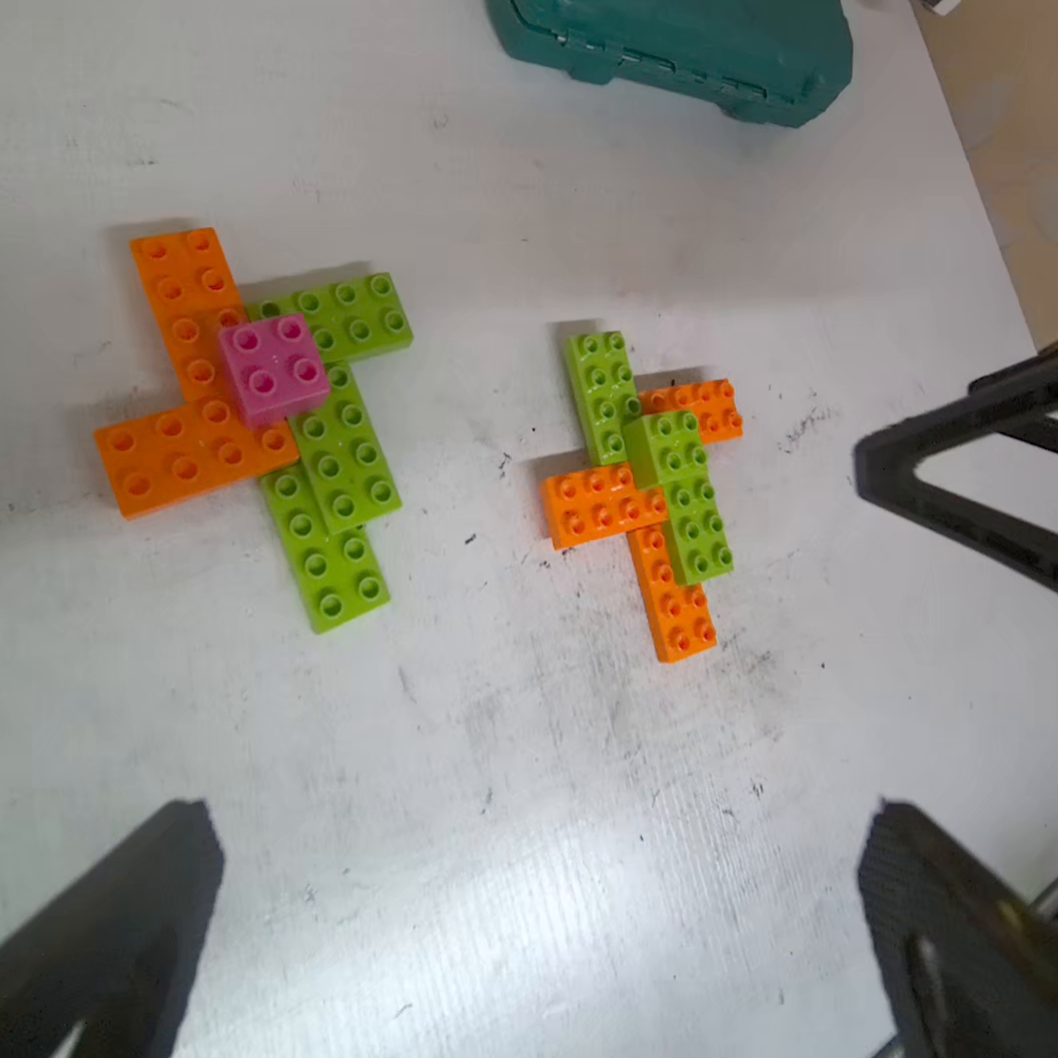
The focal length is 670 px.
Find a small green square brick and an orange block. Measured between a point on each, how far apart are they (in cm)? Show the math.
Small green square brick: pixel (334, 566), depth ≈ 27.1 cm
Orange block: pixel (594, 502), depth ≈ 31.9 cm
Offset in the image plane ≈ 11.0 cm
Depth offset = 31.9 − 27.1 = 4.8 cm
Total distance = √(offset in the image plane² + depth offset²) = √(11.0² + 4.8²) = 12.0 cm
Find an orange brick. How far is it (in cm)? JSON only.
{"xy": [675, 607], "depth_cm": 33.3}
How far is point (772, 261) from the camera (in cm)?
43.7
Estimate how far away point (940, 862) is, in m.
0.079
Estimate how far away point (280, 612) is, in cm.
26.7
